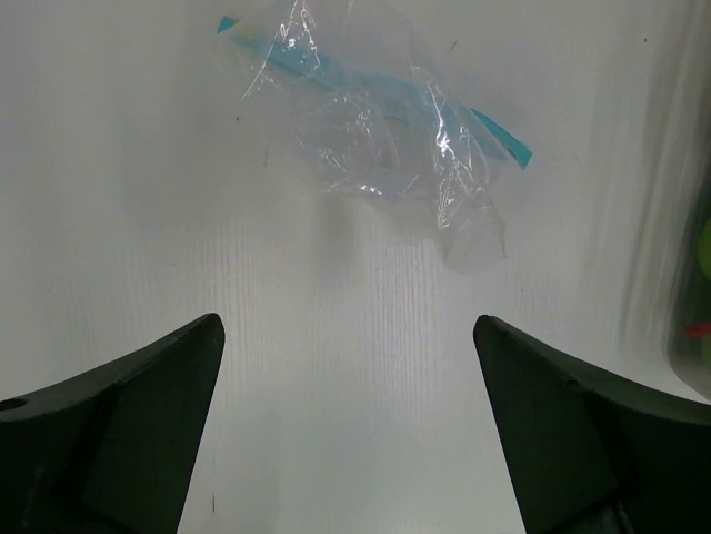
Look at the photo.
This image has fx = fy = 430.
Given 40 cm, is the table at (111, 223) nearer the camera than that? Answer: yes
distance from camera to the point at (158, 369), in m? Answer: That's 0.100 m.
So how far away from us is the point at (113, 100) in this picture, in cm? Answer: It's 29.7 cm away.
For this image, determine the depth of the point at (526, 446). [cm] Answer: About 10.8 cm.
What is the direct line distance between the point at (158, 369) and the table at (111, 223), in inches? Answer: About 10.0 in apart.
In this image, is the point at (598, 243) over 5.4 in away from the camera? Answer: yes
